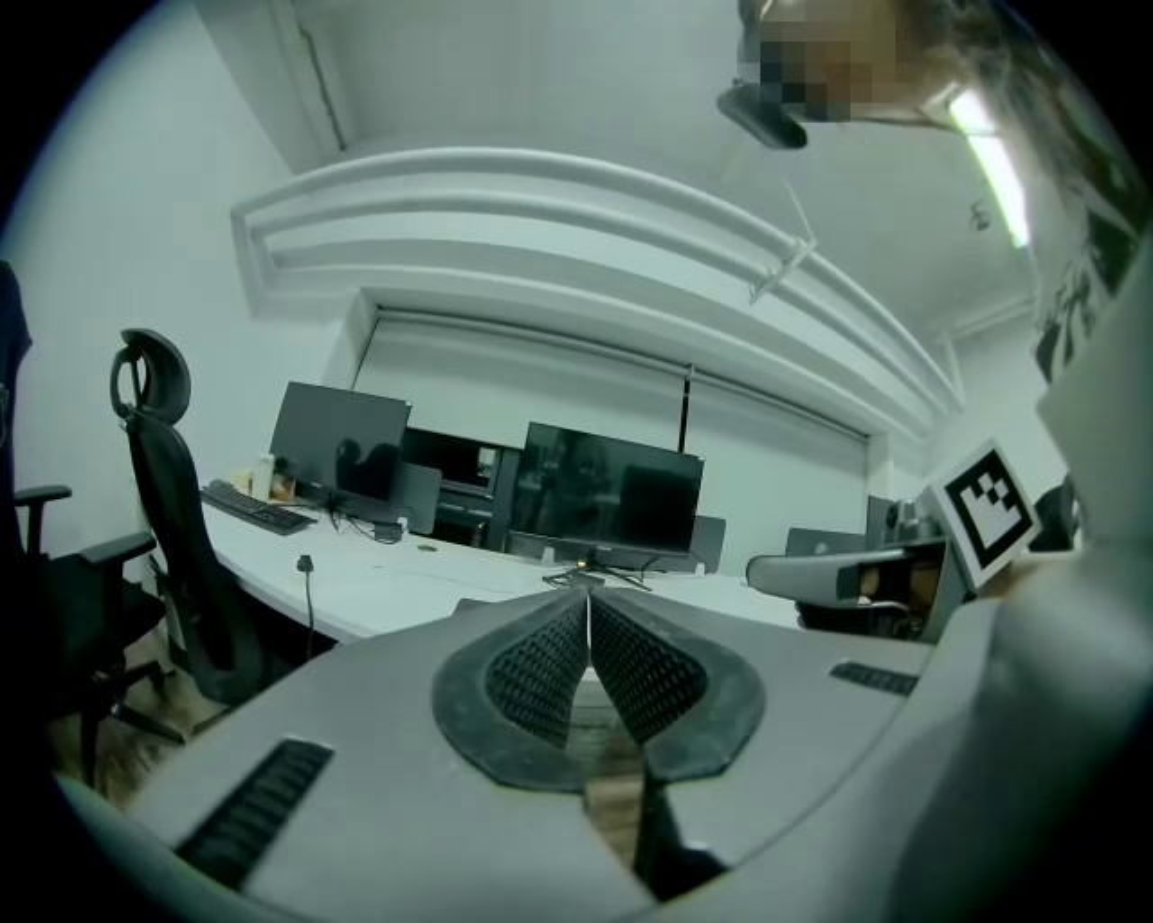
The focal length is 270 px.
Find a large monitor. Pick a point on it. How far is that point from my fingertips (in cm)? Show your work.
Where the fingertips would meet: at (597, 583), depth ≈ 11.0 cm
Large monitor: at (590, 491), depth ≈ 83.6 cm
Forward = object depth - fingertip depth = 83.6 - 11.0 = 72.6 cm
Right of the fingertips ≈ 2.8 cm
Down from the fingertips ≈ 4.6 cm
Total distance = sqrt(forward^2 + right^2 + down^2) = sqrt(72.6^2 + 2.8^2 + 4.6^2) = 72.8 cm
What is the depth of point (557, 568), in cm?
86.1
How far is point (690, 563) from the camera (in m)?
0.991
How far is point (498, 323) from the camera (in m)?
1.207
